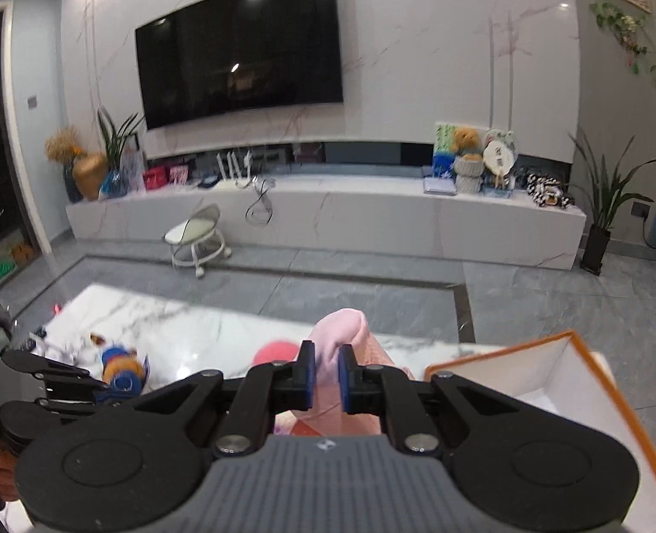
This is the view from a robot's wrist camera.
The distance between the camera and point x=368, y=50 comes out to 4.2 feet.
The distance between the camera and the orange box seen at x=548, y=371 comes out to 1.1 feet.
The distance between the camera and point x=264, y=10 comes out to 3.8 feet.
The distance between the camera and point x=145, y=259 comes out to 5.6 feet.
The distance between the camera and point x=454, y=132 comes out to 4.5 feet.
